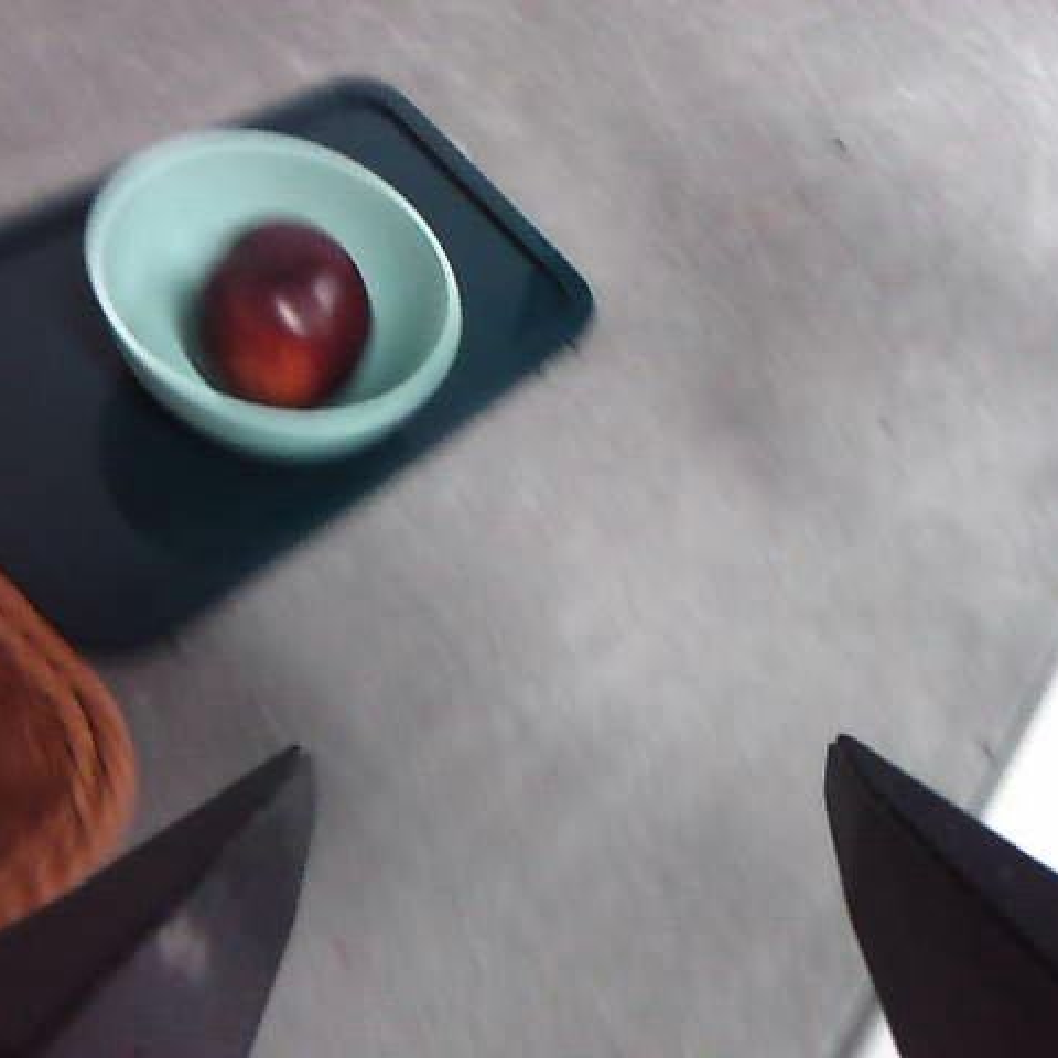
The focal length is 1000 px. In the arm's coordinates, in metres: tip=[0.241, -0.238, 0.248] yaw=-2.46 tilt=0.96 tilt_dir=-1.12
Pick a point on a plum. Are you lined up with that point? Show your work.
Plum: pixel (287, 309)
Spot straight below the gripper: (357, 1012)
Gap right in the picture ≈ -0.055 m
Gap up in the picture ≈ 0.210 m
Picture right, in the arm's axes = (cos(yaw), sin(yaw)) = (cos(-2.46), sin(-2.46)) = (-0.777, -0.630)
Picture up, in the arm's axes = (-sin(yaw), cos(yaw)) = (0.630, -0.777)
Move = gap right · picture right + gap up · picture up = -0.055 · (-0.777, -0.630) + 0.210 · (0.630, -0.777) = (0.175, -0.129) m
Goal = tip + move = (0.241, -0.238) + (0.175, -0.129) = (0.416, -0.367) m
Length of the move = √(0.175² + (-0.129)²) = 0.217 m
Lined up (within 0.02 m)? 0.217 ≥ 0.02, so no
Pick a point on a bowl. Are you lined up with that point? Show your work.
Bowl: pixel (406, 245)
Spot straight below the gripper: (357, 1012)
Gap right in the picture ≈ -0.018 m, ignoring height (the point only appears right of the landing spot because of the viewpoint)
Gap up in the picture ≈ 0.259 m
Picture right, in the arm's axes = (cos(yaw), sin(yaw)) = (cos(-2.46), sin(-2.46)) = (-0.777, -0.630)
Picture up, in the arm's axes = (-sin(yaw), cos(yaw)) = (0.630, -0.777)
Move = gap right · picture right + gap up · picture up = -0.018 · (-0.777, -0.630) + 0.259 · (0.630, -0.777) = (0.177, -0.190) m
Goal = tip + move = (0.241, -0.238) + (0.177, -0.190) = (0.418, -0.428) m
Length of the move = √(0.177² + (-0.190)²) = 0.260 m
Lined up (within 0.02 m)? 0.260 ≥ 0.02, so no
